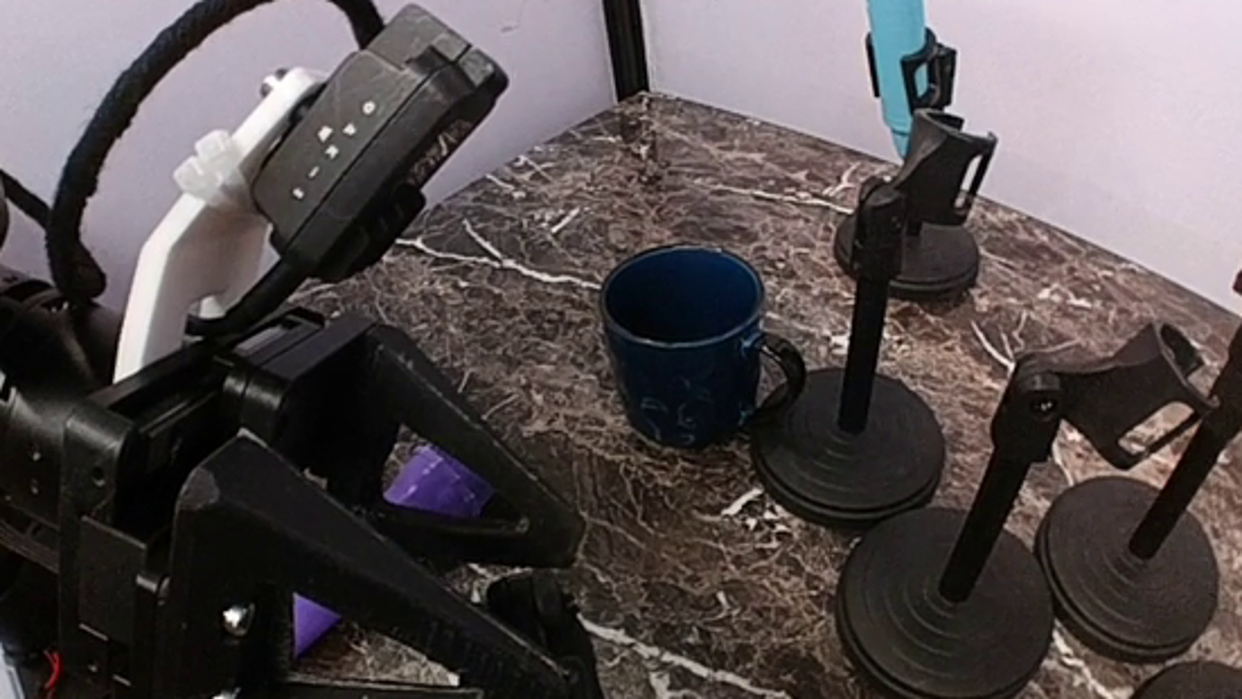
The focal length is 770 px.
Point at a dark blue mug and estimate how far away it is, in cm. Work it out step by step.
Location: (681, 307)
Endpoints: (647, 252), (736, 431)
Size in pixels = √((736 − 647)² + (431 − 252)²) = 200 px
Actual size ≈ 11.4 cm
Distance from the camera = focal length × actual size ÷ size in pixels = 770 × 11.4 ÷ 200 = 43.9 cm
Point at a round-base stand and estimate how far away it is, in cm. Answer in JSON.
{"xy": [1132, 607], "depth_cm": 30.7}
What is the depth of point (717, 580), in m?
0.382
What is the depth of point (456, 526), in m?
0.206
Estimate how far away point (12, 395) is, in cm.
14.0
